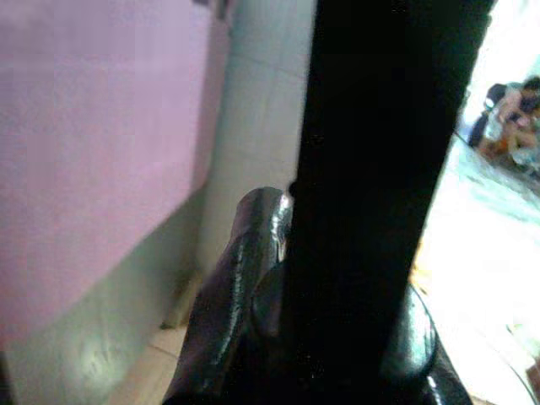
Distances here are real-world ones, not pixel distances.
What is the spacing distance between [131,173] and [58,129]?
0.159 metres

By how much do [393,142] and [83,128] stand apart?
15.76 inches

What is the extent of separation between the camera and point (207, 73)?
2.168 feet

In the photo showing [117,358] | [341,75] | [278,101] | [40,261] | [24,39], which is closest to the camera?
[341,75]

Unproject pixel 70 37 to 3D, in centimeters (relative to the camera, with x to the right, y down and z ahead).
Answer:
(-18.8, -15.3, 32.1)

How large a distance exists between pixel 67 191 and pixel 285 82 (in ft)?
1.938

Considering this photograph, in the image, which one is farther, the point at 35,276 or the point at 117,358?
the point at 117,358

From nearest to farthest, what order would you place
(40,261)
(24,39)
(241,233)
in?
(241,233) → (24,39) → (40,261)

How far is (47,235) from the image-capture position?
14.64 inches

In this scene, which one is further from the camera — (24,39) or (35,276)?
(35,276)

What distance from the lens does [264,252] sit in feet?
0.238

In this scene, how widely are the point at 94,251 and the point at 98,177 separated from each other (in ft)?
0.356

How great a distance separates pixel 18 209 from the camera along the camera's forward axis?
324 mm

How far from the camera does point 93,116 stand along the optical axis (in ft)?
1.255

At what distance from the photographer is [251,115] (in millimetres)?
888

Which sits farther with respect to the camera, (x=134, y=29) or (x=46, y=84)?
(x=134, y=29)

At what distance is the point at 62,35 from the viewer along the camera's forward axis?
312mm

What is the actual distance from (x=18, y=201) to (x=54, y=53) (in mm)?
140

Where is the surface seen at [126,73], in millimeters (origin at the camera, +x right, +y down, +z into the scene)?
(-176, -155, 416)

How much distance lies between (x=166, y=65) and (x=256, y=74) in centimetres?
38.0

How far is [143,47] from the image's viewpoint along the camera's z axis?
43.2cm

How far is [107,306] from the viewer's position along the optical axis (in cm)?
58.4

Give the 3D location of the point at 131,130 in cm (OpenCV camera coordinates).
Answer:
(-18.9, -9.6, 46.3)
